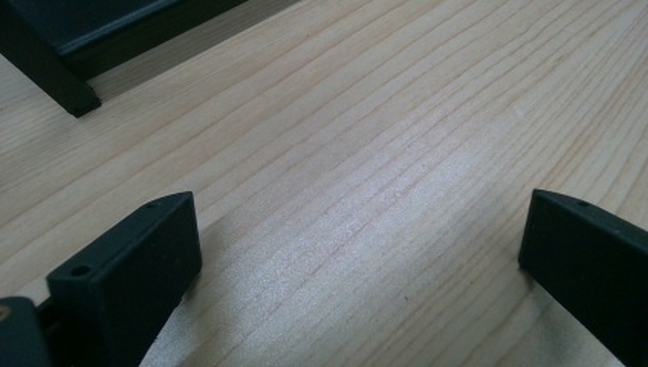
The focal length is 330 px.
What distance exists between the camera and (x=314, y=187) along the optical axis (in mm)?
135

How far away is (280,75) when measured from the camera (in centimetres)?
16.4

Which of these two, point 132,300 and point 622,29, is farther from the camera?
point 622,29

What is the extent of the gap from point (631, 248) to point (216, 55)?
0.18 meters

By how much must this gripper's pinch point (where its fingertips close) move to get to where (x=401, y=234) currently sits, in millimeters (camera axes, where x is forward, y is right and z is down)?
(13, 20, 12)

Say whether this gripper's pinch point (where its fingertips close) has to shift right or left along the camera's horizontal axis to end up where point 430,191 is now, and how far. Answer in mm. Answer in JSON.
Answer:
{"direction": "right", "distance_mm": 33}

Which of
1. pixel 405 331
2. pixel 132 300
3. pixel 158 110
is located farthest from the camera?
pixel 158 110

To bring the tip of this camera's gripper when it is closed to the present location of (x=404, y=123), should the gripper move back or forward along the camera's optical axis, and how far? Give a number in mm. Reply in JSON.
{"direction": "forward", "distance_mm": 36}

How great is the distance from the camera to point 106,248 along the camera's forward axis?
6.7 cm

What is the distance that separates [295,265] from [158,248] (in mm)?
56

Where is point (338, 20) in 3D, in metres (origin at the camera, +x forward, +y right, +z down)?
(0.183, 0.008, -0.091)

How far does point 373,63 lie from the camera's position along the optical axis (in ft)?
0.55

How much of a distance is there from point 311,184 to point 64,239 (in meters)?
0.10

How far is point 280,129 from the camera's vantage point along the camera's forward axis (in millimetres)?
149

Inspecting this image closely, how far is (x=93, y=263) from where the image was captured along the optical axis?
0.06 m

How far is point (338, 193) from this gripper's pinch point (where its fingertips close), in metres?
0.02

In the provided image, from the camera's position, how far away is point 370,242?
12.5cm

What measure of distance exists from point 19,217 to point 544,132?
0.733 ft

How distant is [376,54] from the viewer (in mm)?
170

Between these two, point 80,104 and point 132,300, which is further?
point 80,104

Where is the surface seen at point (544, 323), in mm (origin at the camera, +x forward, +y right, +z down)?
(111, 74, 47)

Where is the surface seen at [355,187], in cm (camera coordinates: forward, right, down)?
(13.6, 1.3, 0.1)

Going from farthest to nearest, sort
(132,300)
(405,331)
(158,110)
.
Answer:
(158,110)
(405,331)
(132,300)

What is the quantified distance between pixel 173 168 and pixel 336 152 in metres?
0.07

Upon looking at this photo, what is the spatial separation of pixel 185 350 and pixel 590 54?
0.740ft

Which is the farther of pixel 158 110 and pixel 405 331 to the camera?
pixel 158 110

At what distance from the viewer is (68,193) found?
137 millimetres
